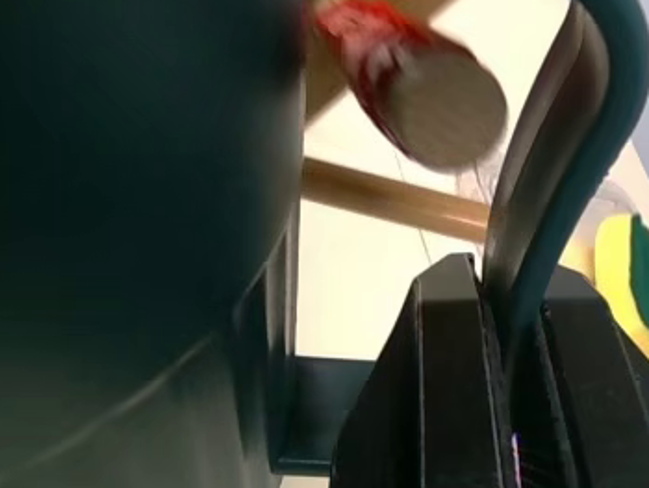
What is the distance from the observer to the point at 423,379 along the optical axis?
0.067 m

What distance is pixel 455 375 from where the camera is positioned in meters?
0.066

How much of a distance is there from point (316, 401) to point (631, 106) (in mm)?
70

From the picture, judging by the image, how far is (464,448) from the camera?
60 mm

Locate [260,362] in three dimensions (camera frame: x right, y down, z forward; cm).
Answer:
(-0.7, 1.4, 8.7)

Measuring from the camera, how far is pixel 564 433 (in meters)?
0.063

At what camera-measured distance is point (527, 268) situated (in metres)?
0.069

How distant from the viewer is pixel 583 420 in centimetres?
6.2

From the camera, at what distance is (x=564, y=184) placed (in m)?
0.062

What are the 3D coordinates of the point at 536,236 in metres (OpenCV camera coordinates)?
(0.020, -0.001, 0.067)

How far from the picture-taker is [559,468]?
62 millimetres

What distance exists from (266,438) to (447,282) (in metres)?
0.034

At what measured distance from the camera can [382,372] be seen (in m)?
0.073

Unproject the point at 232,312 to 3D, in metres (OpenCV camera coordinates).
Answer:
(-0.009, 0.007, 0.076)
